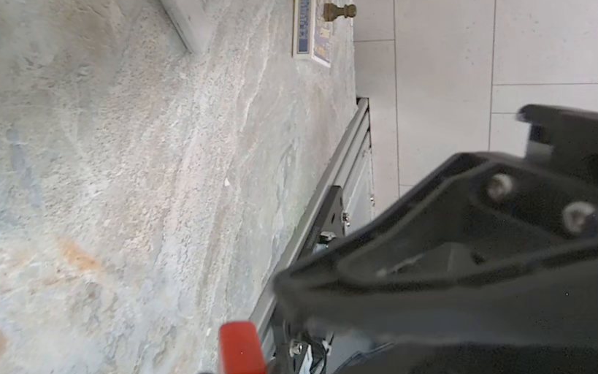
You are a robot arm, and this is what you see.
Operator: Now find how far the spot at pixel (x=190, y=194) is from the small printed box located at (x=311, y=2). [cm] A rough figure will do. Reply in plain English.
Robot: 20cm or so.
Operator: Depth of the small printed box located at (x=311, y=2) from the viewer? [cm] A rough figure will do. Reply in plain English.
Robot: Somewhere near 38cm.
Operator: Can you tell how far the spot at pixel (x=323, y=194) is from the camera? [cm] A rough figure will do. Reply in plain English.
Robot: Approximately 49cm.
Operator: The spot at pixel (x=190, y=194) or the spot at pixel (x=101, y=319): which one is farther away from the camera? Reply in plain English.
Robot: The spot at pixel (x=190, y=194) is more distant.
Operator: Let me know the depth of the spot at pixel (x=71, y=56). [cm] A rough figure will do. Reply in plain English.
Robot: Depth: 17cm.
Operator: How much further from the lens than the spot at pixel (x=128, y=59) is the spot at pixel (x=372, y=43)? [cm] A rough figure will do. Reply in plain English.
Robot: By about 46cm.
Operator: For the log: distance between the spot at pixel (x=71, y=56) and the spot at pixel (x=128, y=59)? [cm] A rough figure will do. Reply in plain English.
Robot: approx 3cm
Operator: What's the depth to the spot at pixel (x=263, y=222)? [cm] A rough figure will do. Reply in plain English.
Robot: It's roughly 36cm from the lens.
